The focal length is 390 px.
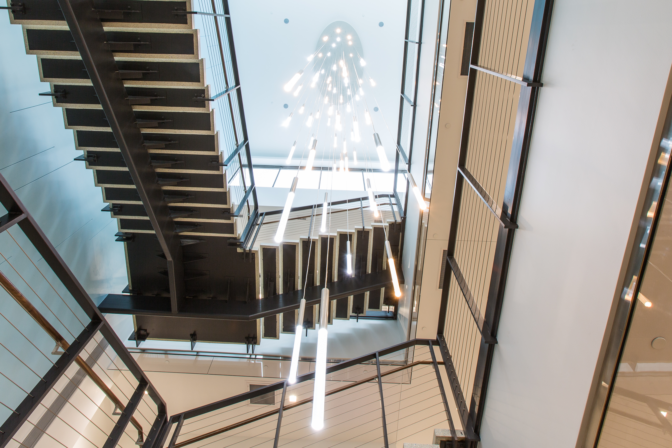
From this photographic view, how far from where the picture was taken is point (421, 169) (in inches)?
180

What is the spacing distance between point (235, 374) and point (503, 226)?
4.35m

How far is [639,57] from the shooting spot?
4.53 ft

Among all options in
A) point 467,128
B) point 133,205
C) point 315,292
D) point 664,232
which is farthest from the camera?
point 315,292

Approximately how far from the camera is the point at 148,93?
12.3 ft

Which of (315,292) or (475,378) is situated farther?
(315,292)

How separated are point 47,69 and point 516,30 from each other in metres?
3.95

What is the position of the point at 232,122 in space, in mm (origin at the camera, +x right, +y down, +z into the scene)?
(-1214, -1183, 4527)

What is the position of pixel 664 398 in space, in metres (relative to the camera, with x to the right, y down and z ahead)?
(1.01, 0.54, 1.19)

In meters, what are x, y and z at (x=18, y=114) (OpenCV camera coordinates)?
(-3.30, -1.14, 4.02)

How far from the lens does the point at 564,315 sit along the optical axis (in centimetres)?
189

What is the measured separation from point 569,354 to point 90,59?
3.87 metres

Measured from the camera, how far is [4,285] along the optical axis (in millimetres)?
2584

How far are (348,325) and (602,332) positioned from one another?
527 centimetres

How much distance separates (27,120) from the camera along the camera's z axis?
13.6 ft

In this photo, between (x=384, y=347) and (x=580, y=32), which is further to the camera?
(x=384, y=347)

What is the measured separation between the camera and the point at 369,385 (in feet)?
18.1

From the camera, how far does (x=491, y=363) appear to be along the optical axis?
9.42 feet

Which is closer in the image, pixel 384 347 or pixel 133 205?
pixel 133 205

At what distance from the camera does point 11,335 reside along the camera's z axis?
4.00 m

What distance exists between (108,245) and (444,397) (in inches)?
195

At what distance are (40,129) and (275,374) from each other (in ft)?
13.7

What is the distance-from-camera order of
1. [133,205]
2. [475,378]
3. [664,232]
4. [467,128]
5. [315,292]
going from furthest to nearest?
[315,292], [133,205], [467,128], [475,378], [664,232]
